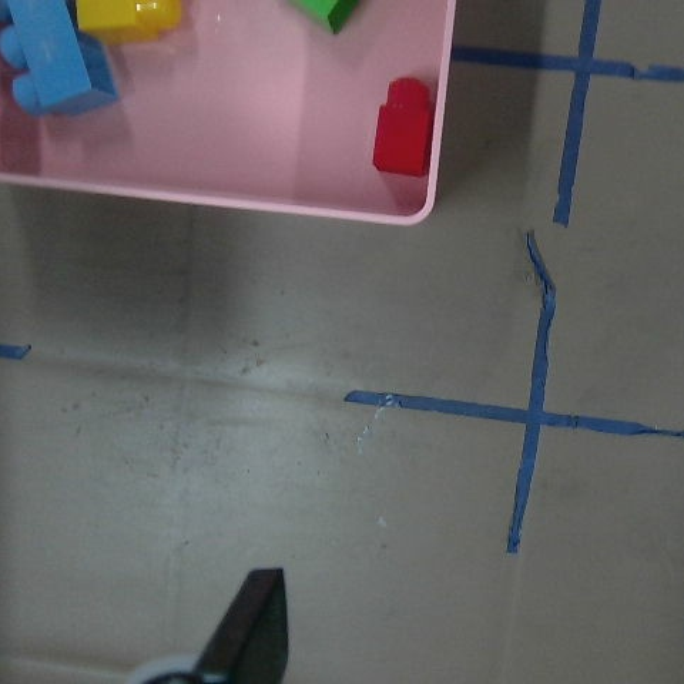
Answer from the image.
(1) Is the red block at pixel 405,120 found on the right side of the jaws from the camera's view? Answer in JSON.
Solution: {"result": false}
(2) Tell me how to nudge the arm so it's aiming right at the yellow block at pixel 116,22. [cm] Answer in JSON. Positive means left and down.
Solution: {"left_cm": 20.9, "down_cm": -22.6}
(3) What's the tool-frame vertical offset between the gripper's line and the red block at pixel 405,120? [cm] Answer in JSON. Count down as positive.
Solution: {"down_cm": -16.6}
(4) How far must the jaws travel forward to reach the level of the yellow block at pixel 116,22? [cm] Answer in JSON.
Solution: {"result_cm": 27.2}
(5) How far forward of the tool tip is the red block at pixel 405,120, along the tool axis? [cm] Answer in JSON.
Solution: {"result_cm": 26.9}
